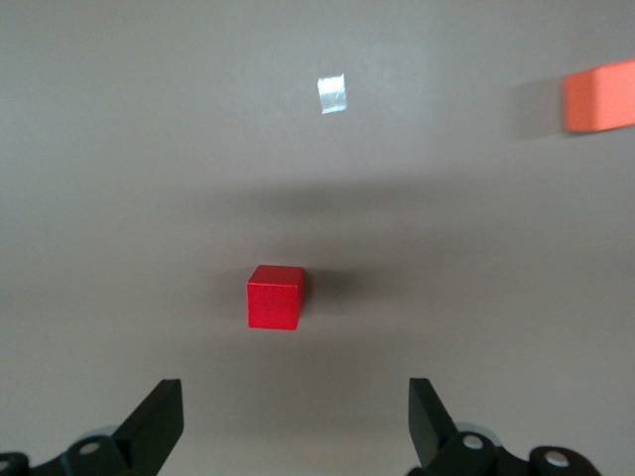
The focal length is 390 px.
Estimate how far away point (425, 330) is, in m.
0.421
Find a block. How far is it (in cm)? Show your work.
Location: (275, 297)
Opposite edges: (272, 328), (276, 266)
Size in the image = √((276 − 272)² + (328 − 266)²) = 62 px
Physical size ≈ 6.4 cm
Depth = focal length × physical size ÷ size in the image = 390 × 6.4 ÷ 62 = 40.3 cm
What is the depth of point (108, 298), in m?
0.432
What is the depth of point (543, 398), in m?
0.436
